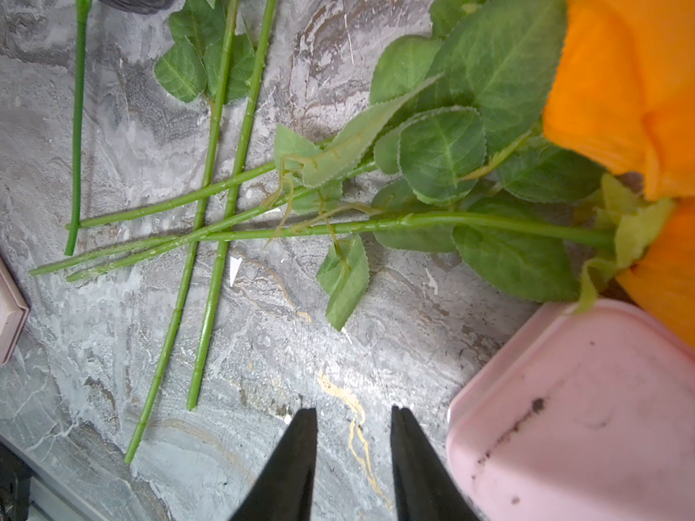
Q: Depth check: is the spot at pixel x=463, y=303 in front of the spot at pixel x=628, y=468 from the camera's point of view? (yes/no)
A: No
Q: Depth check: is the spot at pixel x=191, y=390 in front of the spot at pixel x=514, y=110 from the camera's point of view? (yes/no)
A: No
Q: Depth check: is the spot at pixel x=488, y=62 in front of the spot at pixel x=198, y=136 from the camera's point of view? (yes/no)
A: Yes
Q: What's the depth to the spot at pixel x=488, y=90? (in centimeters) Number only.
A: 9.6
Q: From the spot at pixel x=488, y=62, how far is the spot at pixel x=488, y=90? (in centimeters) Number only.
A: 0.8
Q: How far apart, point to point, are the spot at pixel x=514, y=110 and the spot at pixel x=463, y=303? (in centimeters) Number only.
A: 8.0
